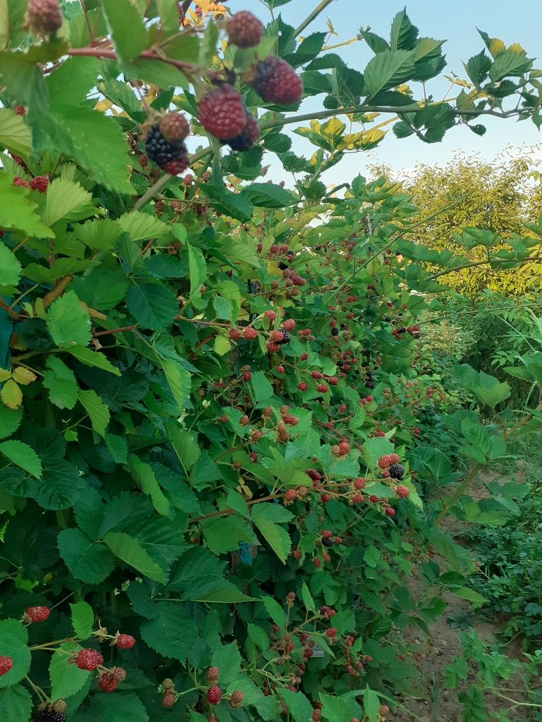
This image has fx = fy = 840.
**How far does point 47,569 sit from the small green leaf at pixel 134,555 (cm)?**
11.4 centimeters

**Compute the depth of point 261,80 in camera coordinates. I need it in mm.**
388 millimeters

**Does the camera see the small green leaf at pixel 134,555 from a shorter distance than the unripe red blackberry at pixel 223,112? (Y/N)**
N

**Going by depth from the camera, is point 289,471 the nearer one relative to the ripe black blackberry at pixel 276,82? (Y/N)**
N

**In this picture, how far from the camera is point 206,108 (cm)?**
38.4 centimeters

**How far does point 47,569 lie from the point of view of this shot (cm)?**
68.5 centimeters

